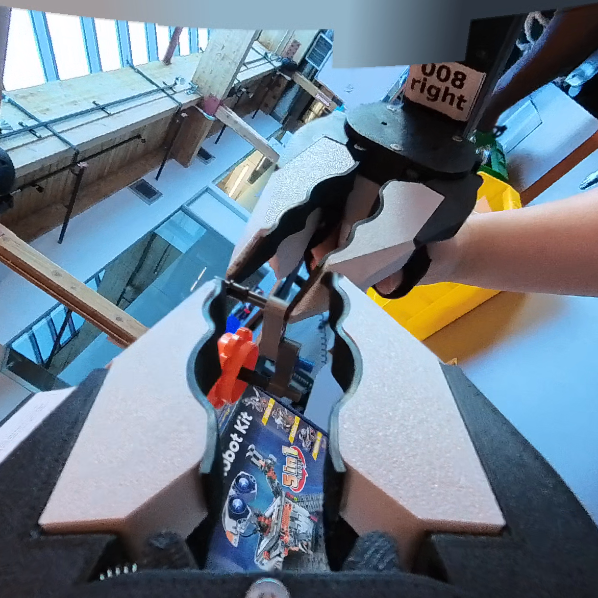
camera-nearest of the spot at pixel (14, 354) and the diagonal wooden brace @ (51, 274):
The diagonal wooden brace @ (51, 274).
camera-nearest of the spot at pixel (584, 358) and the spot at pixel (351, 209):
The spot at pixel (351, 209).
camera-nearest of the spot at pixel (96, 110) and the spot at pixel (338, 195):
The spot at pixel (338, 195).
